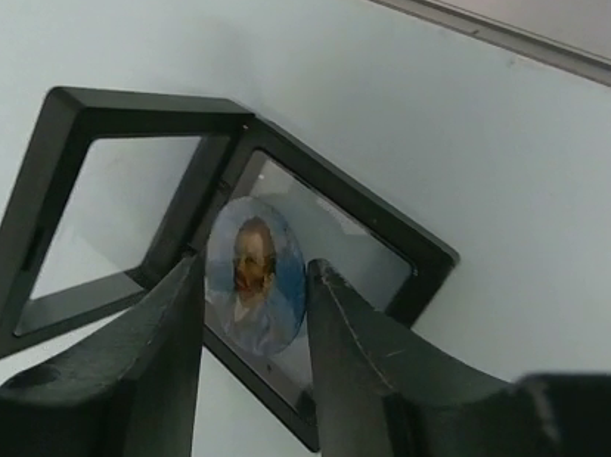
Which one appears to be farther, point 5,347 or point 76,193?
point 76,193

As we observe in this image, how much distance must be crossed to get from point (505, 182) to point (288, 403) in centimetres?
8.2

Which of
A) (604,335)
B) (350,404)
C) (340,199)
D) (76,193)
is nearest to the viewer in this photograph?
(350,404)

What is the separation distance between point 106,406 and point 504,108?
0.375 feet

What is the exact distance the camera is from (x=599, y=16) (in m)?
0.143

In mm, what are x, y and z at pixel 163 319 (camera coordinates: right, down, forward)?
(-25, 16, 102)

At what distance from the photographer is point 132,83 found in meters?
0.188

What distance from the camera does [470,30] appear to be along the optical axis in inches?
6.25

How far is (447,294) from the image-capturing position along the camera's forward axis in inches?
5.91

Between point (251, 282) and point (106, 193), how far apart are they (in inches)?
3.05

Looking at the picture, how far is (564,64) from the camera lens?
14.8cm

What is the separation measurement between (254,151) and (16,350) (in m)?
0.083

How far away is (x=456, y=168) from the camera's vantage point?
0.146 metres

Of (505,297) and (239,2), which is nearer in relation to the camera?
(505,297)

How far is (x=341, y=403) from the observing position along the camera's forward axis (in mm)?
91

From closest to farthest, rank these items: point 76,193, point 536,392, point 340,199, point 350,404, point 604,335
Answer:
point 536,392, point 350,404, point 604,335, point 340,199, point 76,193

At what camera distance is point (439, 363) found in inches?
3.36

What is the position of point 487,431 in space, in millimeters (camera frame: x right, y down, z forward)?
(13, 15, 43)

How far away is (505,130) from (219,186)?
0.265 ft

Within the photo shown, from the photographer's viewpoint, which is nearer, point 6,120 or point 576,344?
point 576,344

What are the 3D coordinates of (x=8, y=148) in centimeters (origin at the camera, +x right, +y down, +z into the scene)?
(-11.9, -3.2, 22.1)

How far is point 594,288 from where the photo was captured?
0.438 ft
